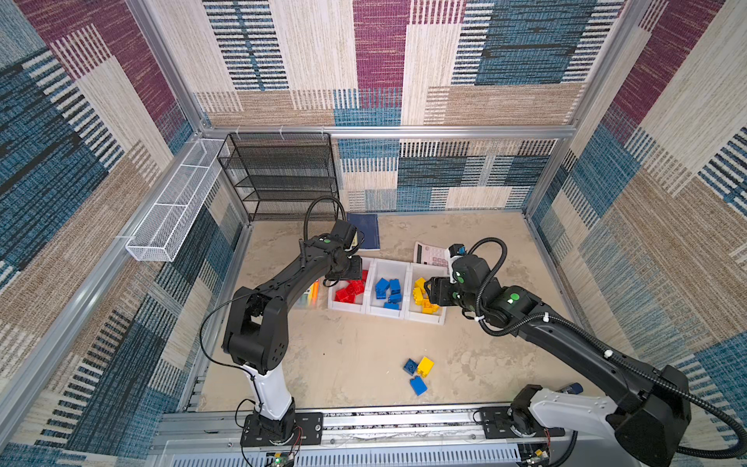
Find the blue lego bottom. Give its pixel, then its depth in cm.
(417, 384), 82.3 cm
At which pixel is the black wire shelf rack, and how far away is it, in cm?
(279, 176), 111.2 cm
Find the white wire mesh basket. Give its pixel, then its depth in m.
(159, 233), 0.719 m
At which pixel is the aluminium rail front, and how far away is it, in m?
(439, 436), 0.741 m
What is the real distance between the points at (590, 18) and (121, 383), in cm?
141.6
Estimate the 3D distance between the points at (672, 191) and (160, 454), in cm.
134.5
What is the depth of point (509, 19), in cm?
73.8
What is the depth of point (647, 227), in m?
0.72
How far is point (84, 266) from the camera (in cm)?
57.6
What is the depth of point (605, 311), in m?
0.86
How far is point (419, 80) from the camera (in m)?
0.85
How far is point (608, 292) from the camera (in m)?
0.85
